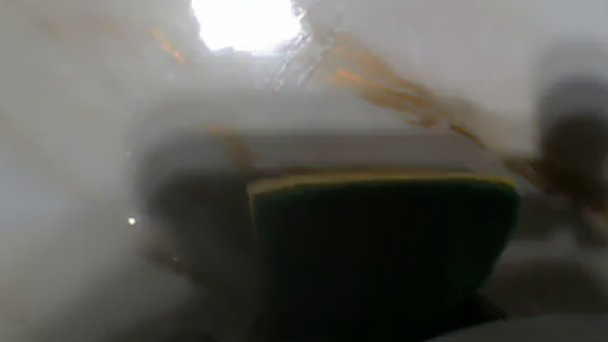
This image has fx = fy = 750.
Looking at this photo, what's the depth of the point at (80, 61)?
Answer:
0.199 m.
How far away does the point at (534, 227) sit from the point where this was shot?
Answer:
0.221 m or so.
Estimate, in the real 3D scene, the distance from the point at (80, 61) to the point at (534, 227).
Answer:
I get 0.136 m.
Distance between the point at (489, 2) and the point at (589, 217) please
Answer:
Somewhere around 0.068 m.
What's the distance from my viewpoint to the point at (585, 268)?
Answer:
It's roughly 0.224 m from the lens.
